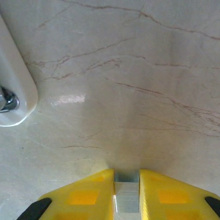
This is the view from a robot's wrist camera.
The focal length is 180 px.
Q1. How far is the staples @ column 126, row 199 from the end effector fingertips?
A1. approx 0.013 m

